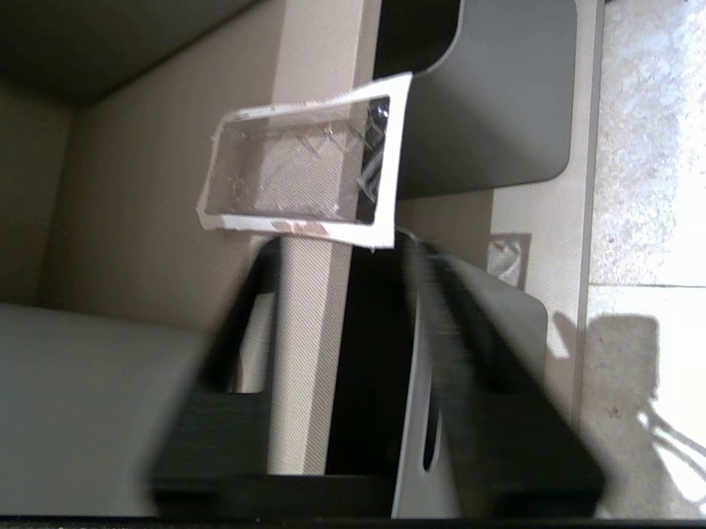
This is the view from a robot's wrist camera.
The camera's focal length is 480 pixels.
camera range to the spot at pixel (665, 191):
54.2 centimetres.
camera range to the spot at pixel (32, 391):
17.0 centimetres.
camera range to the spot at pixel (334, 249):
24.8 centimetres.
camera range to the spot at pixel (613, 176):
57.6 centimetres.
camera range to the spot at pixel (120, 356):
20.3 centimetres.
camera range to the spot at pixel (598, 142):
59.5 centimetres.
